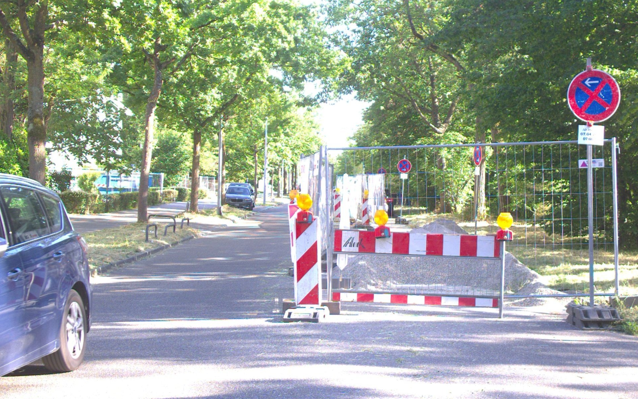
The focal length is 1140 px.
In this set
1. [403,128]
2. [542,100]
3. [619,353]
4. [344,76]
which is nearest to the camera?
[619,353]

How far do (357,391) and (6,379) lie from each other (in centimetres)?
257

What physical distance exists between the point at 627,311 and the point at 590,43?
13.9m

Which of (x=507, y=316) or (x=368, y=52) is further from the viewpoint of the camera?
(x=368, y=52)

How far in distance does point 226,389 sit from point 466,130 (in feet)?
140

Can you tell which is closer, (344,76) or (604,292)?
(604,292)

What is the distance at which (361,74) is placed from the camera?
170 ft

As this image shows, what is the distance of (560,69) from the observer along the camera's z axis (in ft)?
84.0

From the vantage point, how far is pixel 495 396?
8.47 meters

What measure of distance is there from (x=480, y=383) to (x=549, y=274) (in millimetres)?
9926

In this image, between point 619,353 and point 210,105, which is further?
point 210,105

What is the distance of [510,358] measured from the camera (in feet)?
34.1

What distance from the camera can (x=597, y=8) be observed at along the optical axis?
19523 mm

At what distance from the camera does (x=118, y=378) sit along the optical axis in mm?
9317

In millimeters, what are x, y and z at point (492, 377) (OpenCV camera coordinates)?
(1404, 1430, 9280)

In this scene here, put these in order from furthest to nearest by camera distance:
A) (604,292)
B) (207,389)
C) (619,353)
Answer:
(604,292) → (619,353) → (207,389)

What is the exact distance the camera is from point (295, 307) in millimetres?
13633

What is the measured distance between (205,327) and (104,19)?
13.9 meters

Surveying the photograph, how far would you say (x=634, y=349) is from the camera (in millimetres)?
11280

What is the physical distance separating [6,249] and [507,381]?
159 inches

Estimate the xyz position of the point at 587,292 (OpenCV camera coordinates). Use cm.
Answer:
(374, 129, 1593)

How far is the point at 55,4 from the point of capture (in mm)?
22071

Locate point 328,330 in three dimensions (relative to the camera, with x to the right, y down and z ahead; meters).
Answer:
(0.10, 1.39, 12.21)
